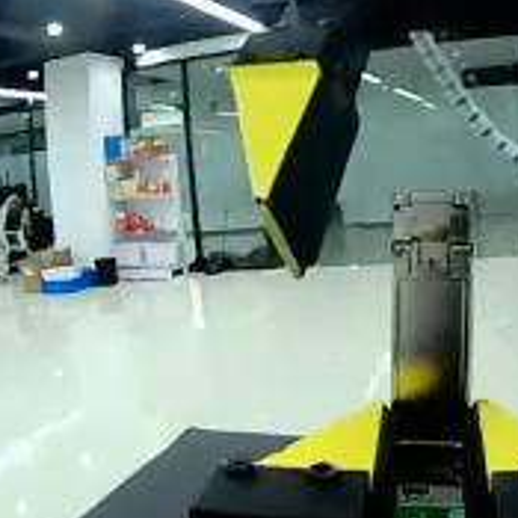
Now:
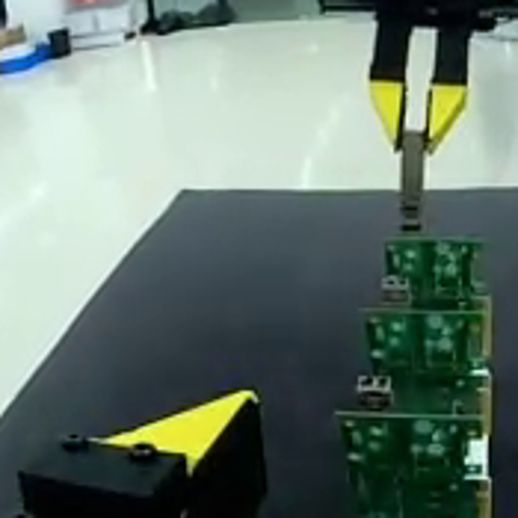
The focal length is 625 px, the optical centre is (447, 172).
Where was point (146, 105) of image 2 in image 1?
[193, 342]
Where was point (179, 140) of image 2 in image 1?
[224, 382]
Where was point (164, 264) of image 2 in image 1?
[154, 506]
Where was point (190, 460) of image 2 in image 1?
on the gripper
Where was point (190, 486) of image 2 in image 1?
on the gripper
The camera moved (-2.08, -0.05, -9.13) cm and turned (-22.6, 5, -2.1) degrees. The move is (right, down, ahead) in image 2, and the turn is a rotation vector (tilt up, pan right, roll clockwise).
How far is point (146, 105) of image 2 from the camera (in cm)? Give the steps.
In image 1: (193, 342)
Lens distortion: too large to triangulate
Depth ≈ 375.6 cm
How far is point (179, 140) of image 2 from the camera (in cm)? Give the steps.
In image 1: (224, 382)
Lens distortion: too large to triangulate
Depth ≈ 316.5 cm
